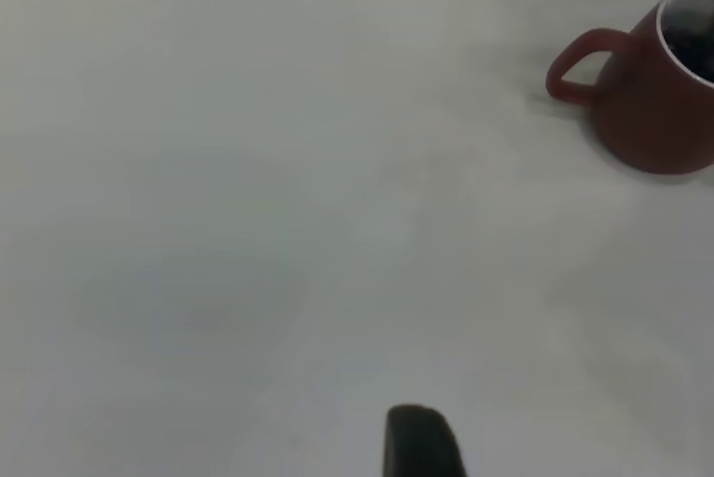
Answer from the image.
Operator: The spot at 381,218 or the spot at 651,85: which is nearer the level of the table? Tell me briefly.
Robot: The spot at 381,218 is lower.
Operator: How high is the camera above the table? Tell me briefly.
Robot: It's 18.3 inches up.
